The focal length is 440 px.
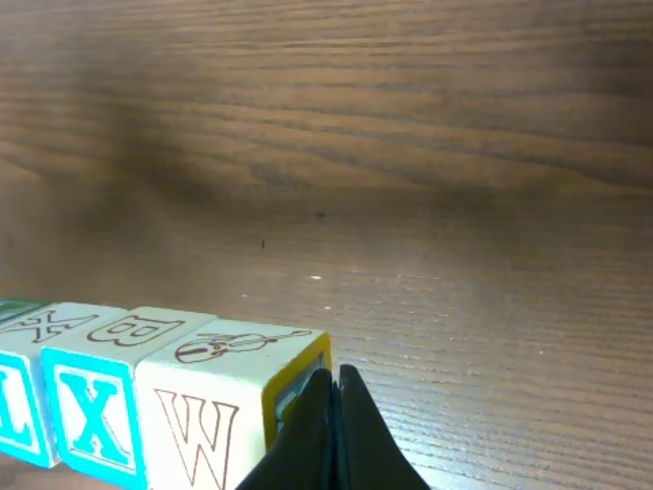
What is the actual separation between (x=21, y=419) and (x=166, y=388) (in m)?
0.041

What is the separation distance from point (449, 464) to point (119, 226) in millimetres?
240

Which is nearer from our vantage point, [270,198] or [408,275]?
[408,275]

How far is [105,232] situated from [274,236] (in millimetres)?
121

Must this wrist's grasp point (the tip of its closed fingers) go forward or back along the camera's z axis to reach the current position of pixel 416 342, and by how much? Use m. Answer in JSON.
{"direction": "forward", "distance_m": 0.129}

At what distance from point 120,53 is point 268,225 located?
6.95 inches

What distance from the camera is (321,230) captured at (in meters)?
0.247

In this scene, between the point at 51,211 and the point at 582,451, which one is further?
the point at 51,211

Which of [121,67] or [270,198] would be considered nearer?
[270,198]

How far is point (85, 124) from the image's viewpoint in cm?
30.9

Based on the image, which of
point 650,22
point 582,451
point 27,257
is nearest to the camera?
point 582,451

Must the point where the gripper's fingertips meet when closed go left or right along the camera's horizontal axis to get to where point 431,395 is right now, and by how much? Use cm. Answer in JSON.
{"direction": "right", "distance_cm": 5.3}

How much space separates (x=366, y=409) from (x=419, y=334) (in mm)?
157

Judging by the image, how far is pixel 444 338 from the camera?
22.0cm

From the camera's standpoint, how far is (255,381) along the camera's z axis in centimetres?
8.1

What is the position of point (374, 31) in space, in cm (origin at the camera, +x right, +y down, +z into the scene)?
(2.8, -12.5, 25.7)

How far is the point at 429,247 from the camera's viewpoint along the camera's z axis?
0.752ft

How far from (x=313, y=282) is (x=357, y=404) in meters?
0.170

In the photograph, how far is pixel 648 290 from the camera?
198 millimetres

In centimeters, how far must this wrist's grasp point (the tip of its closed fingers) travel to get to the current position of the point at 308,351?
1.2

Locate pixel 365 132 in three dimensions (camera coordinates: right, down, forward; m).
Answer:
(0.022, -0.063, 0.249)

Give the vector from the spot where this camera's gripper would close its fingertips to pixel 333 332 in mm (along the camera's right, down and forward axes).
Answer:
(5, 12, 141)

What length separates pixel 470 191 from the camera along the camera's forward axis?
228 millimetres

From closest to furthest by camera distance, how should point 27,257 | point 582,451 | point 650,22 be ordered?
point 582,451, point 650,22, point 27,257

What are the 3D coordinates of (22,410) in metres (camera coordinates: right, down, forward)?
(-0.068, 0.037, 0.097)

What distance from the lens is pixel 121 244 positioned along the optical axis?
28.4 centimetres

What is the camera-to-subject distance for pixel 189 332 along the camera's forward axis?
10.5 centimetres
